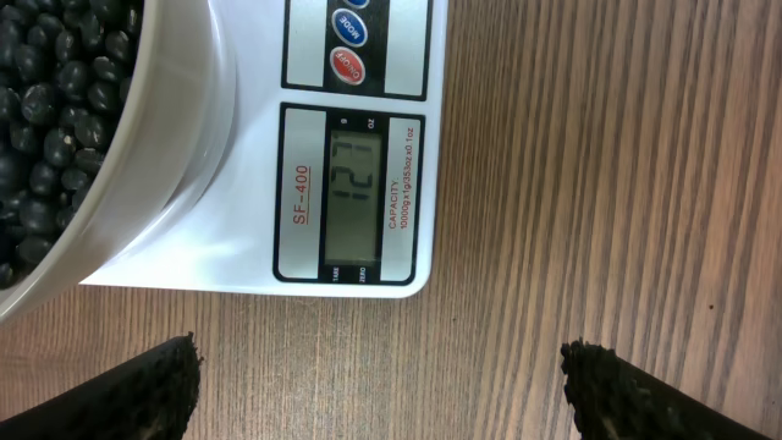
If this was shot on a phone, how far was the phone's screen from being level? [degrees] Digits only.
4

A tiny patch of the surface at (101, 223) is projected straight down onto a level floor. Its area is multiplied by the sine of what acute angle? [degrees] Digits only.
3

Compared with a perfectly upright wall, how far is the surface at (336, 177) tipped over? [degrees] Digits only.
83

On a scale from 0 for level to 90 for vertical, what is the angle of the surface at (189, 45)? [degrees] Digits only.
81

